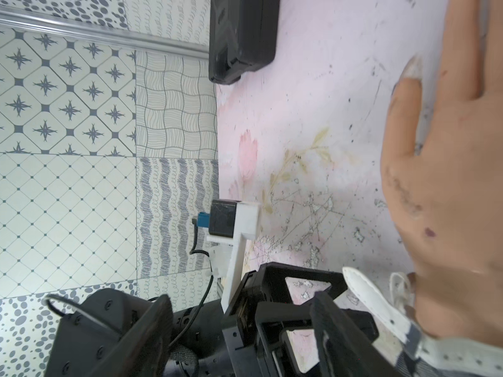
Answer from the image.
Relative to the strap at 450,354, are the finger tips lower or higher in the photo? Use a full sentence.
In the photo, the finger tips appear higher than the strap at 450,354.
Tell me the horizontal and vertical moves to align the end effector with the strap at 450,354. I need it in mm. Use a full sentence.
Aligning the claw with the strap at 450,354 in the gripper's own frame takes 95mm right and 19mm down.
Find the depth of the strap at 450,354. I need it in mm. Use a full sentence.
The strap at 450,354 appears at a camera distance of 95mm.
